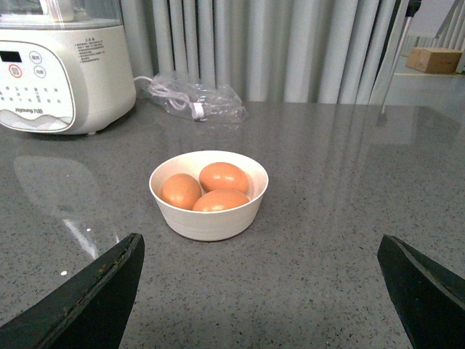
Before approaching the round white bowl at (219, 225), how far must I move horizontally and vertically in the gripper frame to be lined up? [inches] Left 0.8 in, down 3.8 in
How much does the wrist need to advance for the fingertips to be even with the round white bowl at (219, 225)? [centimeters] Around 12.8 cm
